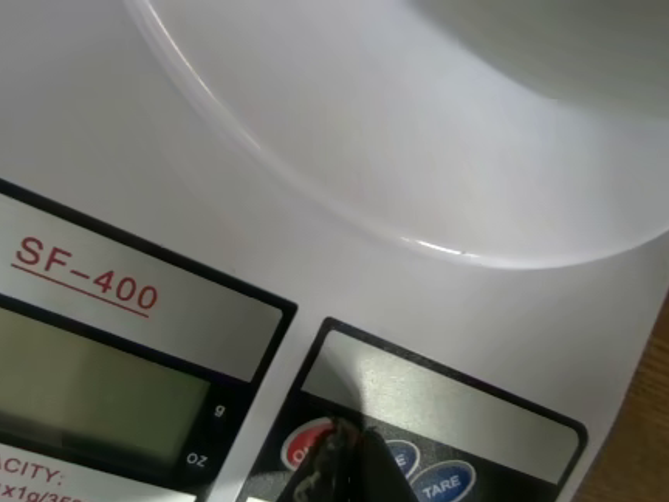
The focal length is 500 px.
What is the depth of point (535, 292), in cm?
10.5
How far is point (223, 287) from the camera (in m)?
0.09
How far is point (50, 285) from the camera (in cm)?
8.3
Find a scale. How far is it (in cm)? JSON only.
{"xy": [133, 310], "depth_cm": 8.7}
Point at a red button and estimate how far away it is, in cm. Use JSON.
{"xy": [299, 442], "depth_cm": 9.9}
